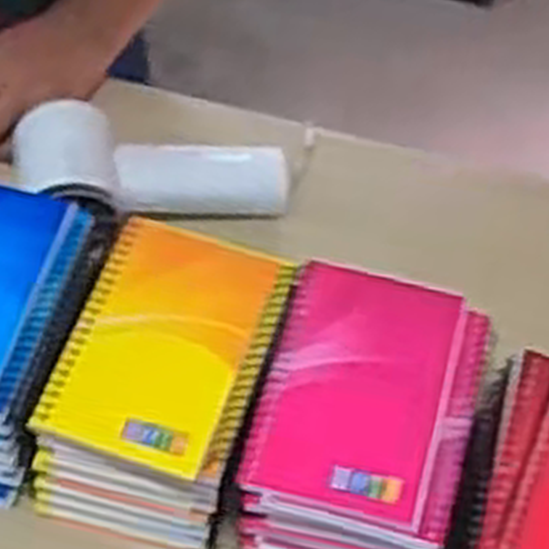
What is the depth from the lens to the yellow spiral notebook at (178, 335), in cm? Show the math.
Opposite edges: (211, 237), (118, 461)
Physical size across the line of sight ≈ 12.0 cm
Apparent size = √((211 − 118)² + (461 − 237)²) = 243 px
Focal length ≈ 1280 px
Distance = focal length × physical size ÷ apparent size = 1280 × 12.0 ÷ 243 = 63.2 cm
